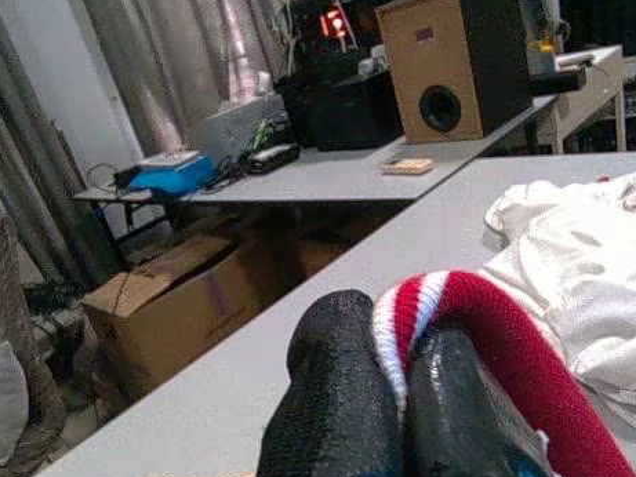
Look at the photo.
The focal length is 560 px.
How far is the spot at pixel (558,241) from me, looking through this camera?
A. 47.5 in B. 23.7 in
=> B
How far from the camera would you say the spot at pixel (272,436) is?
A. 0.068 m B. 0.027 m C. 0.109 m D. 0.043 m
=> A
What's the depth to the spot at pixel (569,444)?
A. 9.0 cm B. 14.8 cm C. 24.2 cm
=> A
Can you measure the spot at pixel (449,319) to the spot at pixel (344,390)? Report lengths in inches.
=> 0.9 in.
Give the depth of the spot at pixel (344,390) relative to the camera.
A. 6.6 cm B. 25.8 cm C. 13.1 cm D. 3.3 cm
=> A
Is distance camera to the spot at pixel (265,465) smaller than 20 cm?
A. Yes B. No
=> A
